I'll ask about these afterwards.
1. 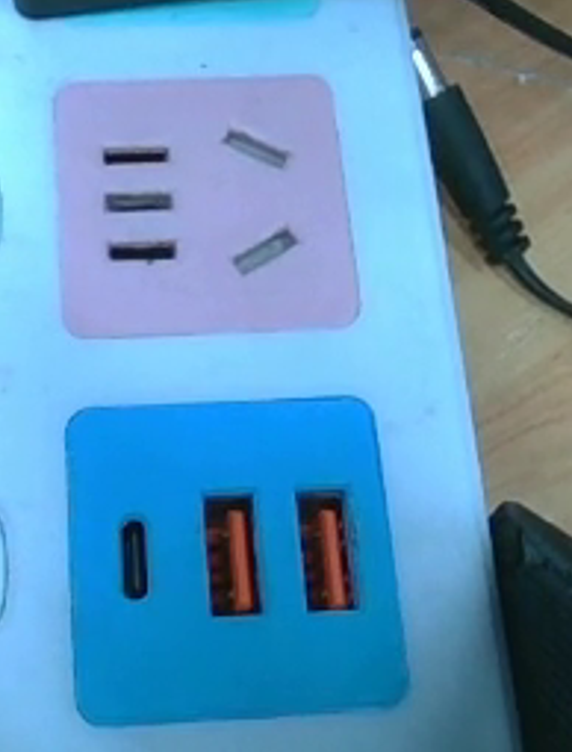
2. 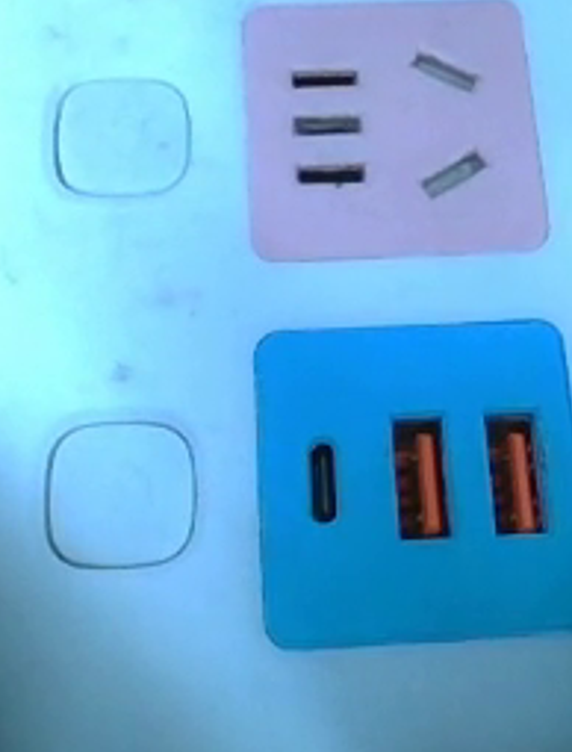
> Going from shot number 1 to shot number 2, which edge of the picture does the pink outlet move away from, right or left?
Left.
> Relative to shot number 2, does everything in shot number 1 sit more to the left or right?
Left.
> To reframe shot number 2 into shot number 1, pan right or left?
Right.
